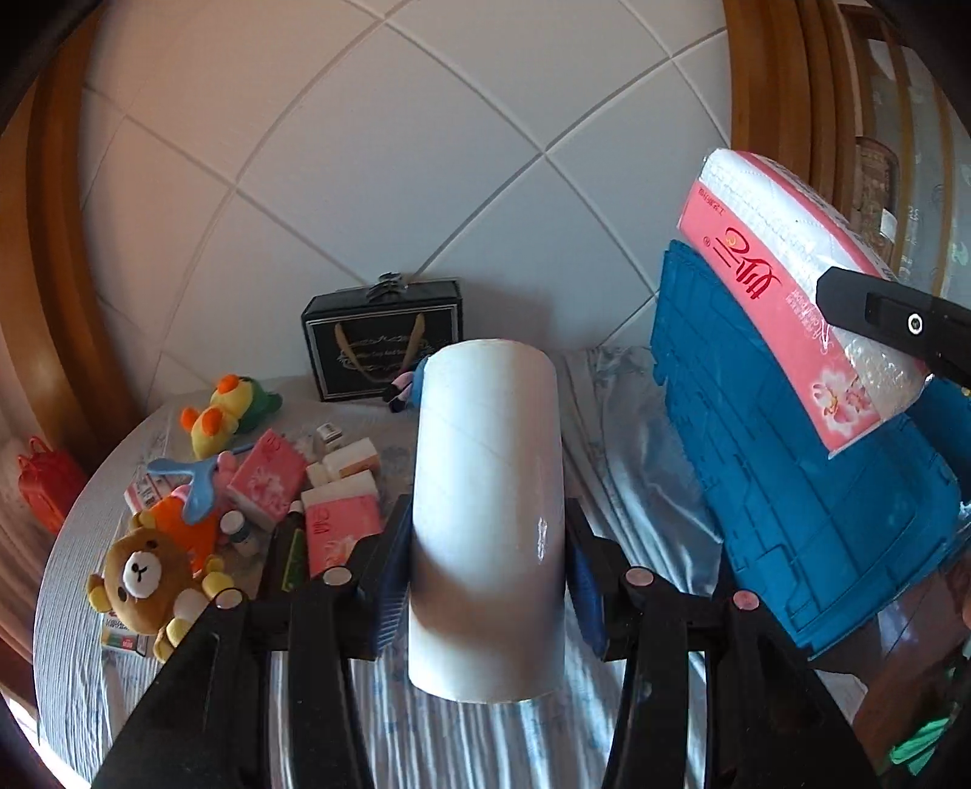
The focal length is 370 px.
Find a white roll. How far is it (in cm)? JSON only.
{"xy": [487, 549], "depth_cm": 8.8}
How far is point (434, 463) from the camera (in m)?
0.102
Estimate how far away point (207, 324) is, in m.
0.629
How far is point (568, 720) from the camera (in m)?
0.256
